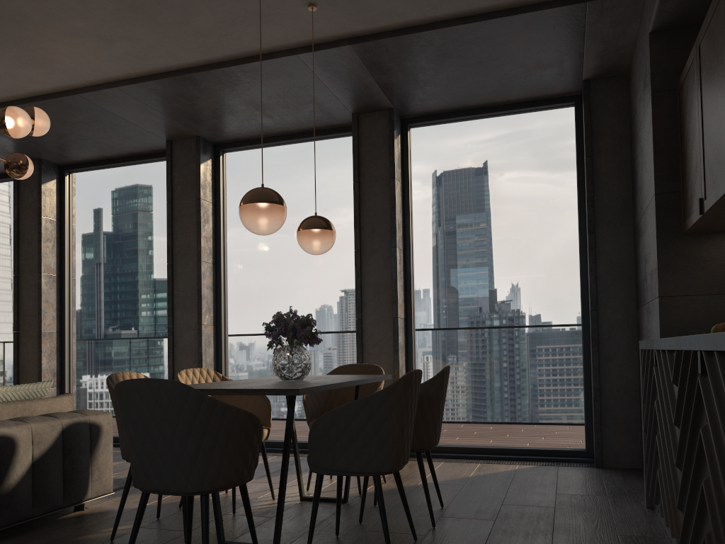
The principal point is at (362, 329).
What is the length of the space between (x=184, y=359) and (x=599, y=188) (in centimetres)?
396

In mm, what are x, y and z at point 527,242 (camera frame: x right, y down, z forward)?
(1389, -732, 5275)

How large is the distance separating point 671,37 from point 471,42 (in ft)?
4.10

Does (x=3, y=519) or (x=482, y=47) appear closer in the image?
(x=3, y=519)

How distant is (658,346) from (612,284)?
6.74 feet

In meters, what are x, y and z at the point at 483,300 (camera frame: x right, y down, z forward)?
(1.04, -0.25, 5.38)

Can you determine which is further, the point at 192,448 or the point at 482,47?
the point at 482,47

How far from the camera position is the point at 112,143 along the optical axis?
613cm

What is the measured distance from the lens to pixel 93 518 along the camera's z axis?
11.7 feet

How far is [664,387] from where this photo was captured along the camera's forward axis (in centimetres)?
281

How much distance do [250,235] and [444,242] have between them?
1915 millimetres

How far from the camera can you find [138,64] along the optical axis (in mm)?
4588

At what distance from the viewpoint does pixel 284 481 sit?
114 inches

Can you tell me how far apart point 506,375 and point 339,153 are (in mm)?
2540

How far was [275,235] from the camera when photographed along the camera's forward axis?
19.7ft

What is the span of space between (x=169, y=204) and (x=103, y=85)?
1358 millimetres

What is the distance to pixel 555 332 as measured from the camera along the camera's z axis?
5185 mm

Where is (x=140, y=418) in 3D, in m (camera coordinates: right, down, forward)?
(-0.85, 0.34, 2.39)

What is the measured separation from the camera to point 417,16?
4002mm

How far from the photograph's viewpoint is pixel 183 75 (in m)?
4.67

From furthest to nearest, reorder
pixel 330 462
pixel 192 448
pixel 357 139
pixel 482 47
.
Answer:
1. pixel 357 139
2. pixel 482 47
3. pixel 330 462
4. pixel 192 448

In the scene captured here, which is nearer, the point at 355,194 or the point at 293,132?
the point at 355,194

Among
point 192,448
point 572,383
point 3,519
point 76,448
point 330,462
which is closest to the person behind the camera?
point 192,448
